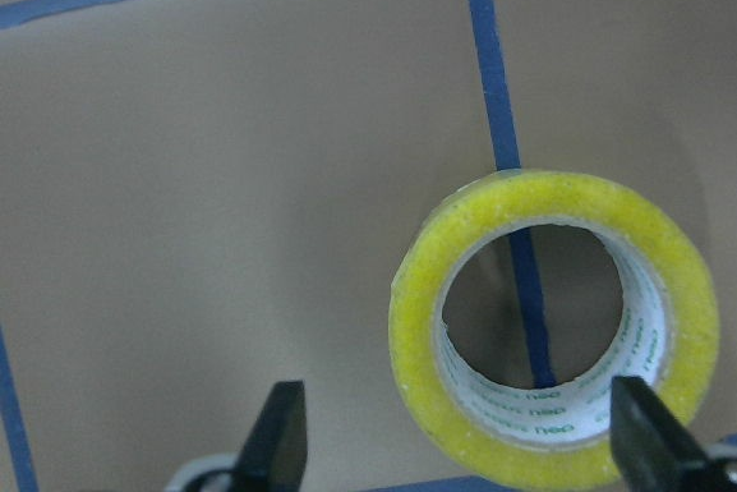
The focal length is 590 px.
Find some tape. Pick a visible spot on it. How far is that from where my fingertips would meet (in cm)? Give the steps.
Where the fingertips would meet: pixel (455, 399), depth: about 16.0 cm
Tape: pixel (529, 440), depth: about 21.0 cm
Forward = object depth - fingertip depth = 21.0 - 16.0 = 5.0 cm
Right of the fingertips: about 3.0 cm
Down from the fingertips: about 3.3 cm
Total distance = sqrt(forward^2 + right^2 + down^2) = sqrt(5.0^2 + 3.0^2 + 3.3^2) = 6.7 cm
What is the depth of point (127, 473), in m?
0.269
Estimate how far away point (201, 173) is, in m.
0.257
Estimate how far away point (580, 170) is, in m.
0.248
